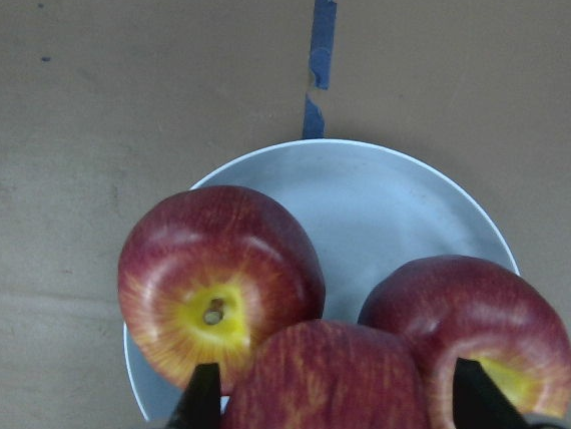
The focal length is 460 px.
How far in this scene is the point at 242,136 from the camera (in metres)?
0.218

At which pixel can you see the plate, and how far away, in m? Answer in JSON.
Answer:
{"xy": [379, 196], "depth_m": 0.210}

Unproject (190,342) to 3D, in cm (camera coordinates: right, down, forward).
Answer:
(-3.2, 4.3, 15.9)

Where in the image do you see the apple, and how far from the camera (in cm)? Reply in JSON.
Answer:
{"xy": [323, 387], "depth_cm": 11.7}

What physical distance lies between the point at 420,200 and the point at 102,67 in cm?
15.9

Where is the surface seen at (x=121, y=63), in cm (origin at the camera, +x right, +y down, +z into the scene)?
(-7.6, -7.0, 21.7)

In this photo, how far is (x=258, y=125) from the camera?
0.710 ft

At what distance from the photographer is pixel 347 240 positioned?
0.217 m

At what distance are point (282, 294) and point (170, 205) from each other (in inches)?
2.02

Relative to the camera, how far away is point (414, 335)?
0.156 m

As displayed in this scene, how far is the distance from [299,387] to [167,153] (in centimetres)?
13.9

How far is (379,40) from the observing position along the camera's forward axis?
20.7cm

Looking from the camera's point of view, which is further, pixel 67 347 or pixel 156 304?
pixel 67 347

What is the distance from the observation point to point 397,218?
0.211 m

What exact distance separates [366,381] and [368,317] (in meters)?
0.063

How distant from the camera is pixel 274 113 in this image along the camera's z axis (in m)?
0.215

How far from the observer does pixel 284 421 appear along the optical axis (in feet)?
0.369

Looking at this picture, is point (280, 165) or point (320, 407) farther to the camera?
point (280, 165)

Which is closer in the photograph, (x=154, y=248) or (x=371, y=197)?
(x=154, y=248)
